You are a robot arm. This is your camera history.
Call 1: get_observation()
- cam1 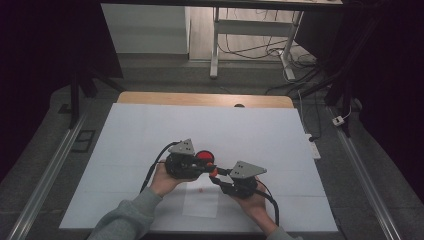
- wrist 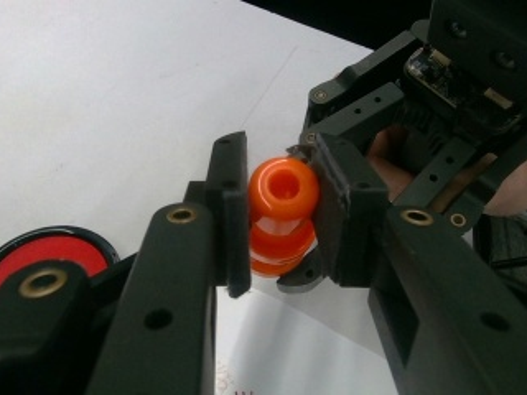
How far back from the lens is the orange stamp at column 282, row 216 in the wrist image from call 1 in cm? 9.8 centimetres
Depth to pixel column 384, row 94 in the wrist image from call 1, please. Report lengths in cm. 15.2 centimetres
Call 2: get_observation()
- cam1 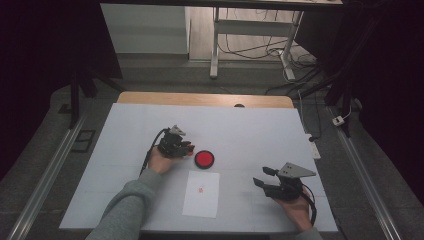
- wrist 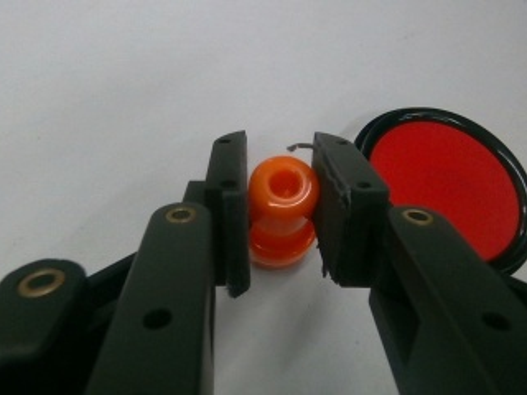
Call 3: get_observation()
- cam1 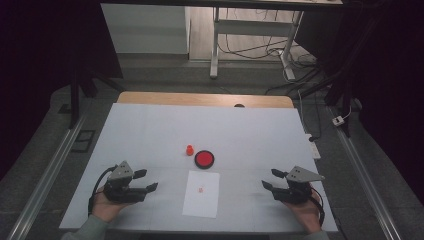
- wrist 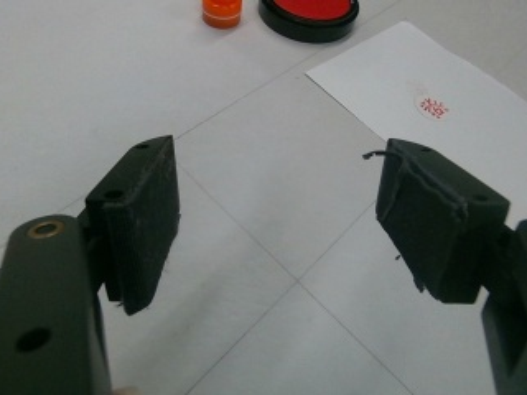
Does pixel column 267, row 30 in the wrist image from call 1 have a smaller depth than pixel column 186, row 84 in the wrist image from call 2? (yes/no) no
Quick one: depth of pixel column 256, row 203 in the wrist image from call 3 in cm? 16.7 centimetres
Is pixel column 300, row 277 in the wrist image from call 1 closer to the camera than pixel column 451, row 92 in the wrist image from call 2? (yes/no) yes
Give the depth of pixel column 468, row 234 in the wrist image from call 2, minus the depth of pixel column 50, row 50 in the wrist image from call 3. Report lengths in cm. -8.1 centimetres
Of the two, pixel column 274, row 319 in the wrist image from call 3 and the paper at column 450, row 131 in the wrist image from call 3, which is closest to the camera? pixel column 274, row 319 in the wrist image from call 3
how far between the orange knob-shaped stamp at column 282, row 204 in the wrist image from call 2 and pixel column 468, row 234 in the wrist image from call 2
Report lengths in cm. 6.7 centimetres
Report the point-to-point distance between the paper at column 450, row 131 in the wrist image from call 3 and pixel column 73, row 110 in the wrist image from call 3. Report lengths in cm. 20.8 centimetres
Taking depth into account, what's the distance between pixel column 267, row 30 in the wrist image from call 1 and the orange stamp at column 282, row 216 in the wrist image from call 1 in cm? 36.7 centimetres
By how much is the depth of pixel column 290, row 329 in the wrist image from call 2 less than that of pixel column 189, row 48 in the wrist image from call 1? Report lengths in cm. 24.1 centimetres
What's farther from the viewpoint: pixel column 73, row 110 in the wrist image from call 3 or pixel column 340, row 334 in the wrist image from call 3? pixel column 73, row 110 in the wrist image from call 3
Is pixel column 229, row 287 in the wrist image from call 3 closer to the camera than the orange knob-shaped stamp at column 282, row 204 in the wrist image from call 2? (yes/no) no
